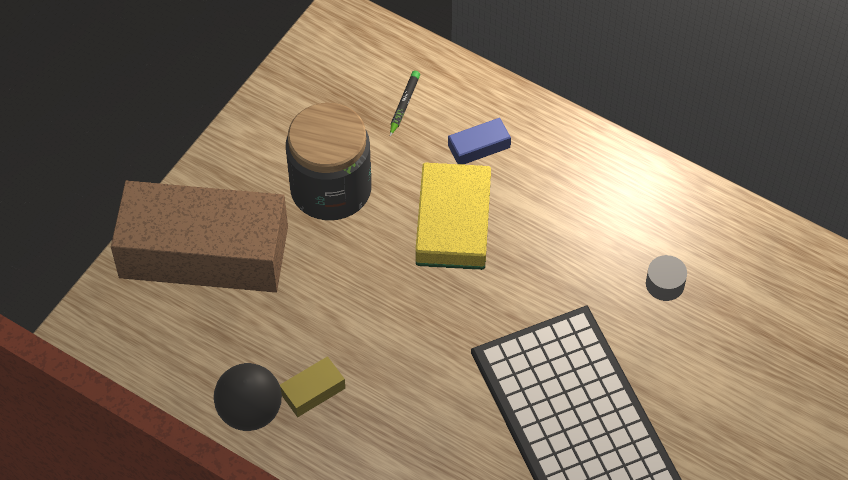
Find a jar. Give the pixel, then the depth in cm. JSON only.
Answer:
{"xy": [328, 161], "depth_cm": 197.9}

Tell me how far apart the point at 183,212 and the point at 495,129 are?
35.1 cm

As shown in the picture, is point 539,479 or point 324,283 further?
point 324,283

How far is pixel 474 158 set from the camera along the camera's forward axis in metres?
2.10

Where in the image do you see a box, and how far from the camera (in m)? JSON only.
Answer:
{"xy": [200, 236], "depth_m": 1.980}

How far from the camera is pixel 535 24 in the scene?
2596 millimetres

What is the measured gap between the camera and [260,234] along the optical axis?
1981 millimetres

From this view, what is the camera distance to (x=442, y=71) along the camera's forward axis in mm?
2168

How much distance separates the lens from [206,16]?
131.63 inches

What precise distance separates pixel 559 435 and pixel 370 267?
277 millimetres

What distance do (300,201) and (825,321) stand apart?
0.56 m

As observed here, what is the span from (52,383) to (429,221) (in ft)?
2.34

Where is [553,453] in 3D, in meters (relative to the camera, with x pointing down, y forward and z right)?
(0.208, 1.906, 0.126)

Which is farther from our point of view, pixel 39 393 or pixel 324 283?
pixel 324 283

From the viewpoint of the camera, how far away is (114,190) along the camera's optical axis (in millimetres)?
3156

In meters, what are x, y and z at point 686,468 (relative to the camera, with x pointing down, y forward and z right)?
(0.224, 1.912, 0.257)

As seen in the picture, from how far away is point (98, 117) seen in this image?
323.2 cm

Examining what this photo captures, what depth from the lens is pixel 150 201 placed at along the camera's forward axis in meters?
2.00
